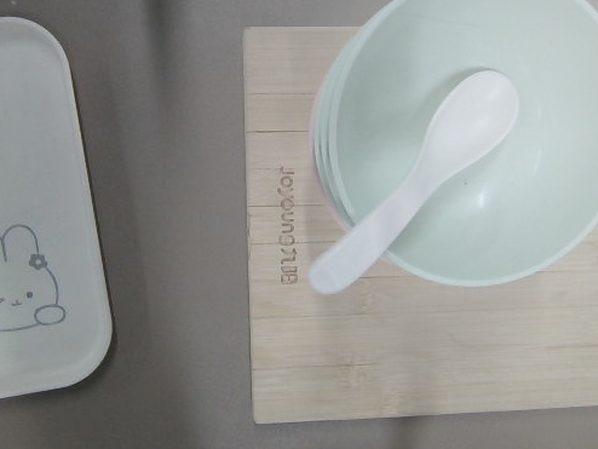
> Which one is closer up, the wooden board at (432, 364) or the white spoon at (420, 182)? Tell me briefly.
Should be the white spoon.
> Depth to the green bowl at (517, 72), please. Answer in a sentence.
That's 27.8 centimetres.
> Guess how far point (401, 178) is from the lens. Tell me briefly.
Approximately 28.0 centimetres.
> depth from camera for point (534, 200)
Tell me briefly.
28.0 centimetres or so.
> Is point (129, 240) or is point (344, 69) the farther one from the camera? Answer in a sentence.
Point (129, 240) is the more distant one.
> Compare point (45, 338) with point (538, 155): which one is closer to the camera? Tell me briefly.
Going with point (538, 155).
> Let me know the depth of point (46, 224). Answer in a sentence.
I'd estimate 33.5 centimetres.
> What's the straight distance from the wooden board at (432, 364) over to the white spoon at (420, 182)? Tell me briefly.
roughly 14.6 centimetres
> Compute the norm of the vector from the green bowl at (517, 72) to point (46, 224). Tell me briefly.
Close to 27.7 centimetres.
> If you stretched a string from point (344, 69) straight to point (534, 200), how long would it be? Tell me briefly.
~12.0 centimetres
